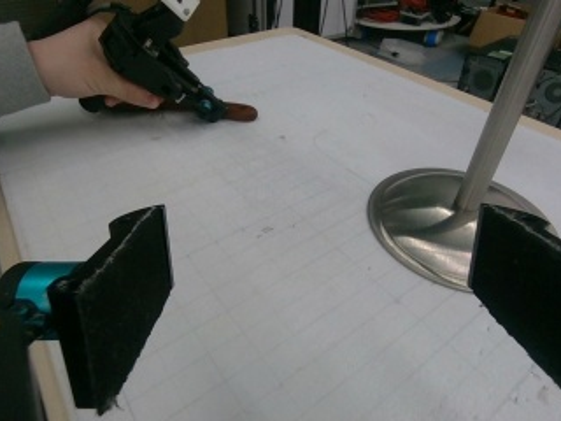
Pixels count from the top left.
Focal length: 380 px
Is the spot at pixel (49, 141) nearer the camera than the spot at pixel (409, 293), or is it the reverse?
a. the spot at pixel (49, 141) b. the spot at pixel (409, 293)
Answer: b. the spot at pixel (409, 293)
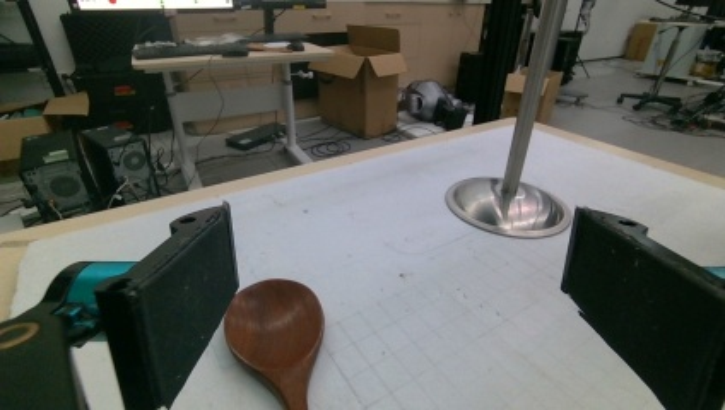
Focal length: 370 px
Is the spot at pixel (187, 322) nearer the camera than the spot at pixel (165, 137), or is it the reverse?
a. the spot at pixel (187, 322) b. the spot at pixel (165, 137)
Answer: a. the spot at pixel (187, 322)
